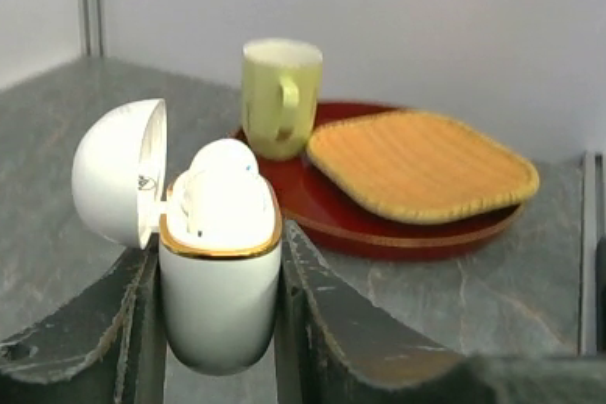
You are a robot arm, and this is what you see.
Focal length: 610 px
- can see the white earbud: Yes
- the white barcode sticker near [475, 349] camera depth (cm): Not in the image
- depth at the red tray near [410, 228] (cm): 54.5
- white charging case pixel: [220, 286]
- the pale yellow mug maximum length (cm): 13.1
